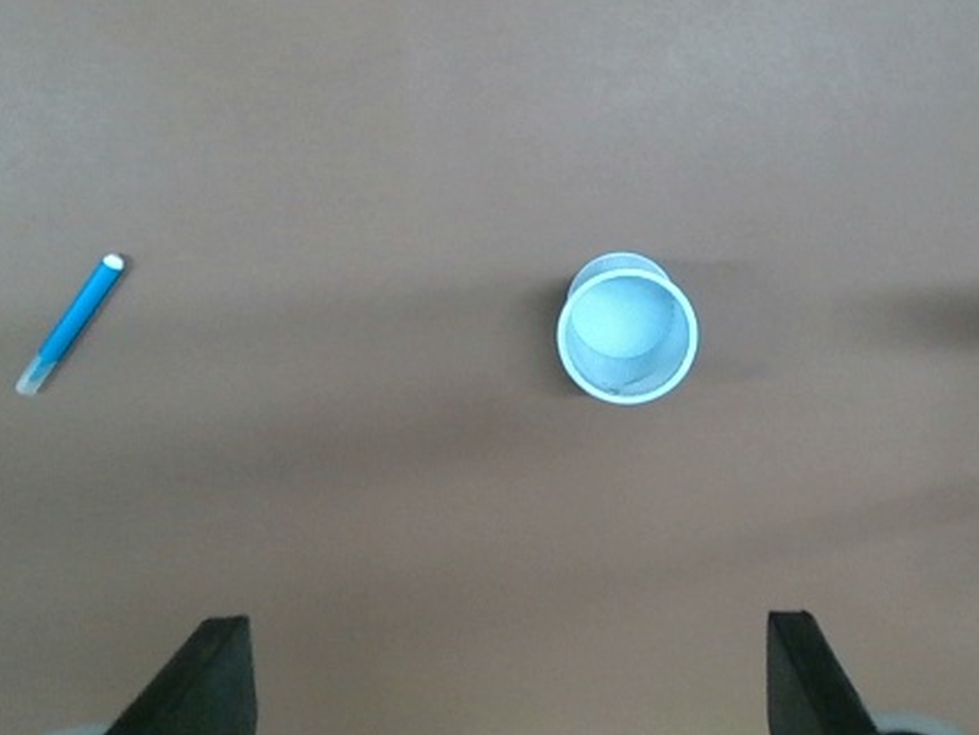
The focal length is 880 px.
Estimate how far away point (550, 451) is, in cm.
68.3
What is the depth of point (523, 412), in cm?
67.8
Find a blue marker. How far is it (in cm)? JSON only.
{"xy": [114, 265], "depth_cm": 65.1}
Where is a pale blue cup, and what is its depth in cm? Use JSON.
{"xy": [625, 326], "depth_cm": 65.8}
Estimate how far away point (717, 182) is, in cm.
64.5
